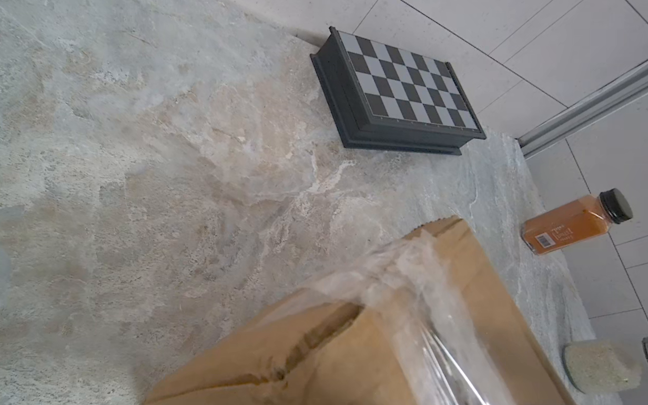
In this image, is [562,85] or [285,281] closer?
[285,281]

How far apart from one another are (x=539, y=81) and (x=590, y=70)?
0.069 metres

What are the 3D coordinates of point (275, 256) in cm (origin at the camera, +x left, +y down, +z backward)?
(4.3, 4.4, -30.0)

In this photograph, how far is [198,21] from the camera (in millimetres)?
373

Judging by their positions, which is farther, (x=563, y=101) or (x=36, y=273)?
(x=563, y=101)

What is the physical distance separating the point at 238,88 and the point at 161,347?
0.253 meters

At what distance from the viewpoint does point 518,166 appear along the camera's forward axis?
735 mm

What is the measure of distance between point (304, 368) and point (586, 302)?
771mm

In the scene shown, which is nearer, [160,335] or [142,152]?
[160,335]

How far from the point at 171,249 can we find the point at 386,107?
0.302 metres

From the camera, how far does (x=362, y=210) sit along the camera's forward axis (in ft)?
1.327

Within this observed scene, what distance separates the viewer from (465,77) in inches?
25.98

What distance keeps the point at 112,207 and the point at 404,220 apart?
0.324 meters

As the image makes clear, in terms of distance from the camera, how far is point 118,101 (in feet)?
0.883

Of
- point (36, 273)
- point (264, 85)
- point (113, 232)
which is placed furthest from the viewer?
point (264, 85)

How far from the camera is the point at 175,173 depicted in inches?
10.76

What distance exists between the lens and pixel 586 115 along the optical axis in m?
0.773

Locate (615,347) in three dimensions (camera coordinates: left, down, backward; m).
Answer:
(-0.347, 0.172, -0.509)

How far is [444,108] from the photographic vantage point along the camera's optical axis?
1.803ft

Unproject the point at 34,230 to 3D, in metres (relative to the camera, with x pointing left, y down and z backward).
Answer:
(0.180, 0.014, -0.186)

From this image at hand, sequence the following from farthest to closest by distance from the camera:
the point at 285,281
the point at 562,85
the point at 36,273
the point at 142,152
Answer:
the point at 562,85
the point at 285,281
the point at 142,152
the point at 36,273

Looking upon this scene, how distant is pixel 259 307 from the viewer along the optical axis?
0.267 meters

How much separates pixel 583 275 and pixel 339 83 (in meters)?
0.562
